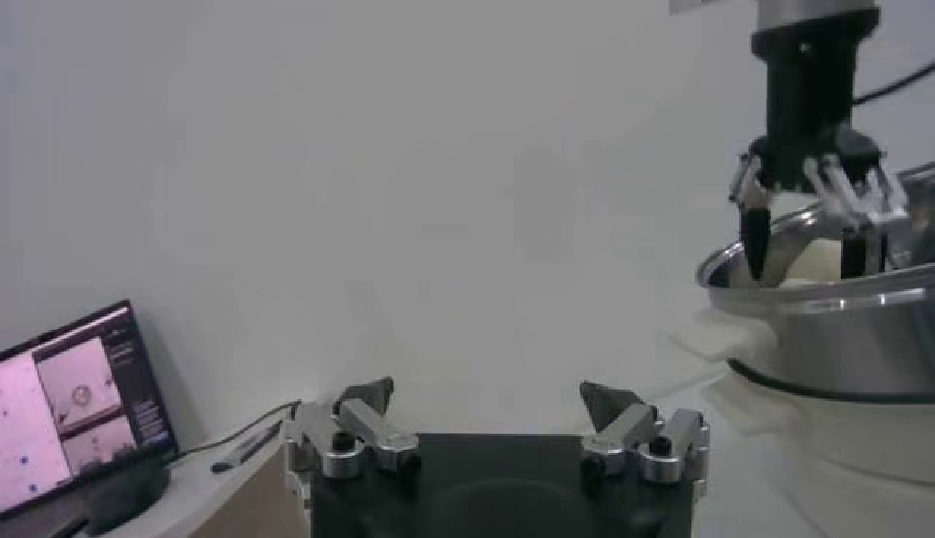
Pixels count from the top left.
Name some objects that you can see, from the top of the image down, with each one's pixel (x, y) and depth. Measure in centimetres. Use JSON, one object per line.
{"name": "stainless steel pot", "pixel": [871, 338], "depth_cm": 25.7}
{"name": "laptop", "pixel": [81, 401], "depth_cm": 76.4}
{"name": "gray pen", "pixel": [250, 446], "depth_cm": 56.1}

